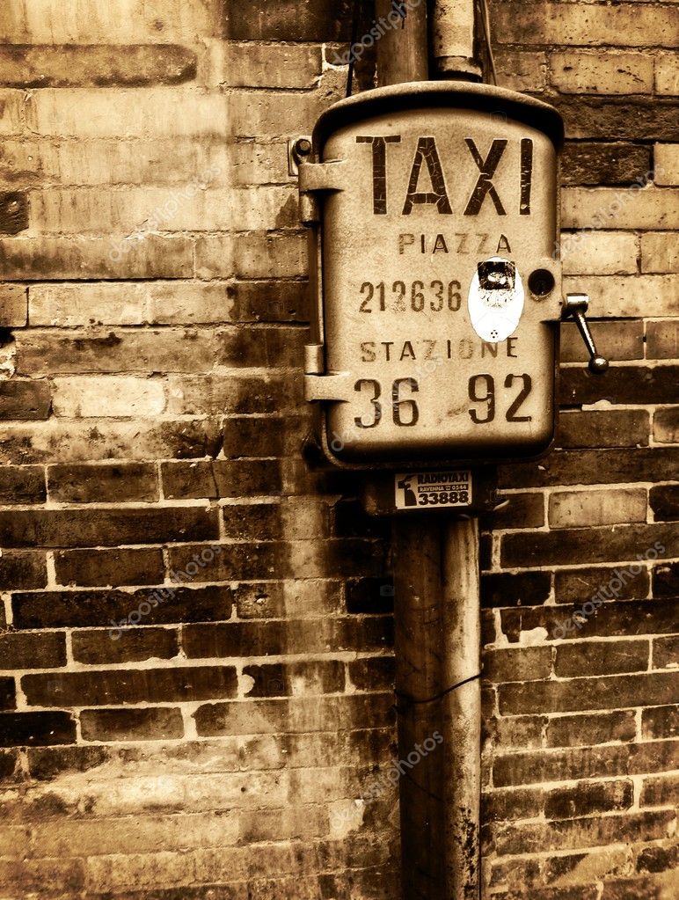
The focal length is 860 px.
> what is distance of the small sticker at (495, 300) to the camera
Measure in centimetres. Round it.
86 centimetres.
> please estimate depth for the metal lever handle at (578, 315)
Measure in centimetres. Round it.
91 centimetres.
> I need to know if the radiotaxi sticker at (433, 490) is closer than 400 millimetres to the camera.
No.
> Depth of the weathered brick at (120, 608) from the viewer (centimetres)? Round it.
106 centimetres.
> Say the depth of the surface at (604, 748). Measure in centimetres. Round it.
112 centimetres.
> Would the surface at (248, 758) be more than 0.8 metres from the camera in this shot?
Yes.
